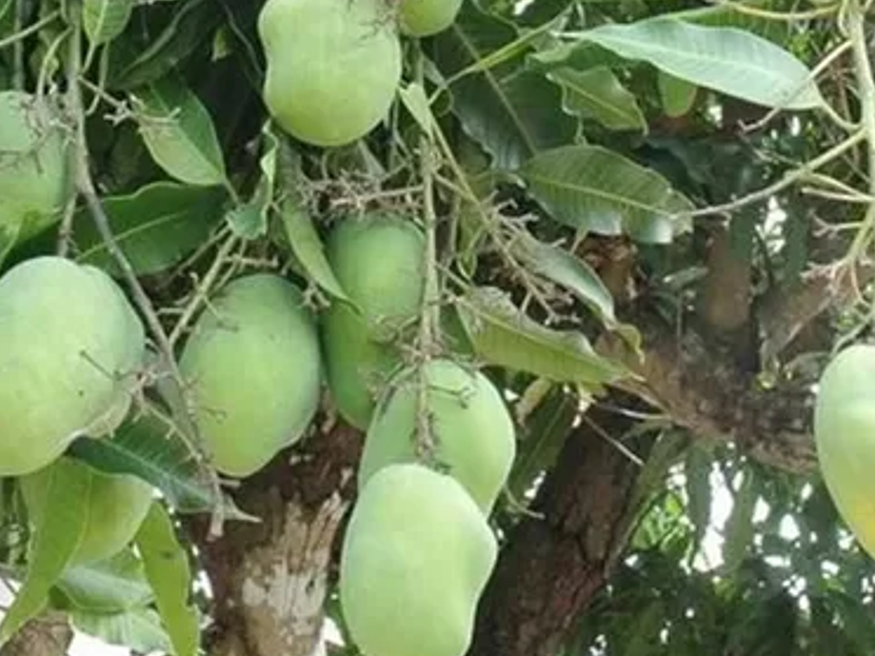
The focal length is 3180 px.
Prompt: What's the range from the camera to the green leaf near <713, 59>?
Response: Roughly 162 cm

Prompt: Please determine how far apart the green leaf near <713, 59> and pixel <59, 24> are.
Response: Roughly 38 cm

Prompt: Pixel <222, 259> — depth?
Response: Roughly 171 cm

